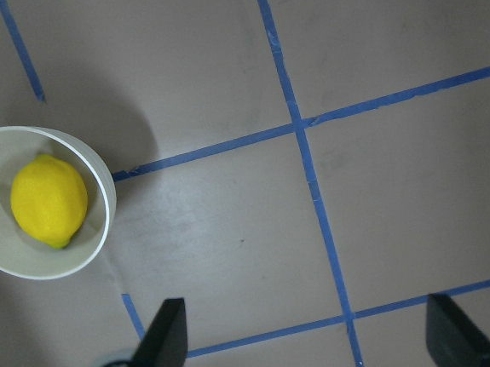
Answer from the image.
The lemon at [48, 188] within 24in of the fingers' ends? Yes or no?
yes
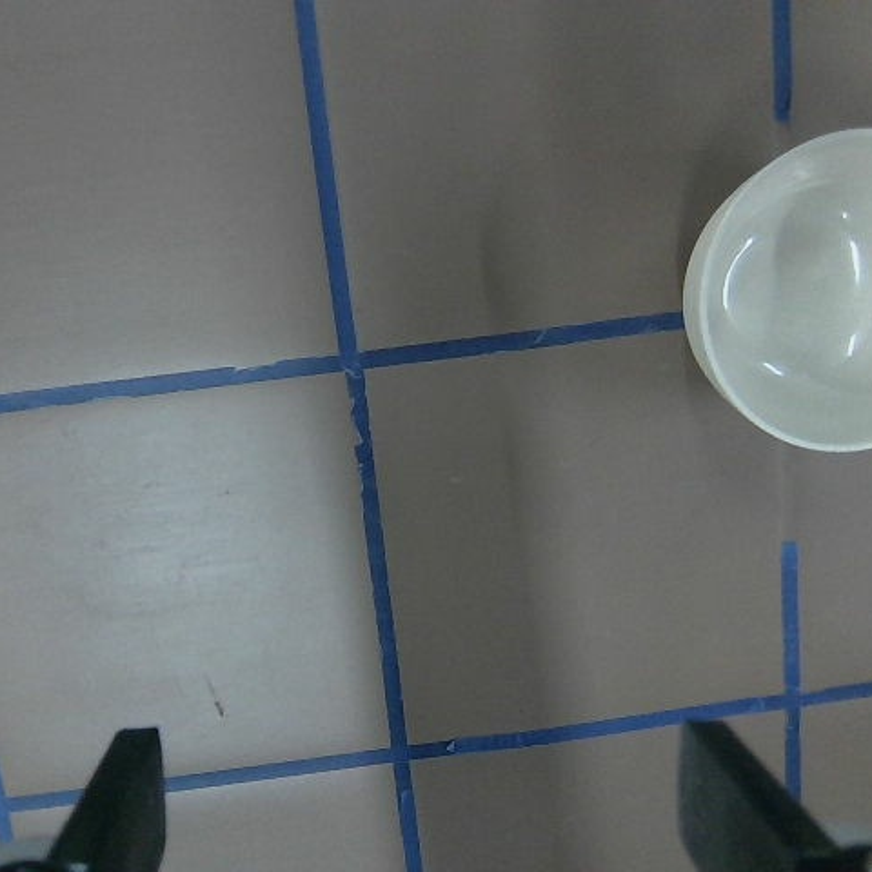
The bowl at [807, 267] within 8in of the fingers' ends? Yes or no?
no
